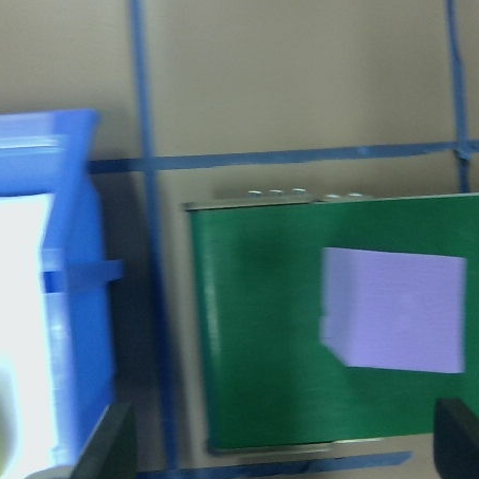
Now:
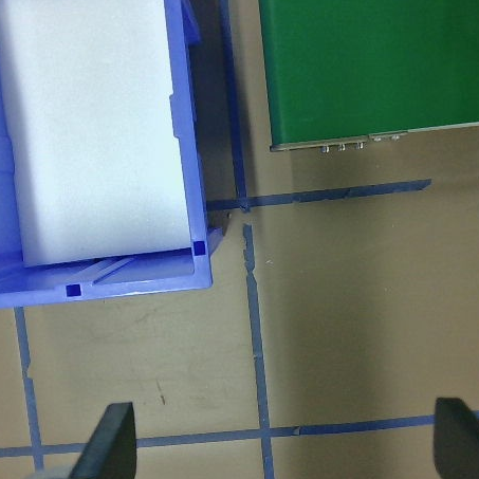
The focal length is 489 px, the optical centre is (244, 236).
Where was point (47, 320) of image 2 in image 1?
out of view
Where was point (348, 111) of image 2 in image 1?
[307, 411]
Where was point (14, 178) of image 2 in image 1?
out of view
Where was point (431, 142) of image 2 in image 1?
hidden
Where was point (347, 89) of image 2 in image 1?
[306, 382]
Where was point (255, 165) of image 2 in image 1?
[190, 428]
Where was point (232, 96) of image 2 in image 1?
[163, 341]
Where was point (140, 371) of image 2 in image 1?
out of view
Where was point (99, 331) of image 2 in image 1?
out of view
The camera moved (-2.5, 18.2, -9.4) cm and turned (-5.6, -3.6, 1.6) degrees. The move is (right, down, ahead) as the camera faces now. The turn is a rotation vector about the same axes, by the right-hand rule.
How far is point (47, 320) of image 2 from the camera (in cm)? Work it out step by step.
Match in image 1: out of view, so can't triangulate
Depth by eye ~ 50.8 cm
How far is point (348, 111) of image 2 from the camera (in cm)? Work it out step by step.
Match in image 1: (307, 411)
Lens distortion: small
Without the rotation = (307, 411) rotated by (5.6, 3.6, -1.6) degrees = (340, 358)
Disparity in y = 358 - 111 = 247 px
Pixels from centre = 358 - 236 = 122 px
Depth = (focal length * move down - pixels from centre * move ahead) / disparity = (489 * 18.2 - 122 * (-9.4)) / 247 = (8899.8 - (-1146.8)) / 247 = 10046.6 / 247 = 40.7 cm
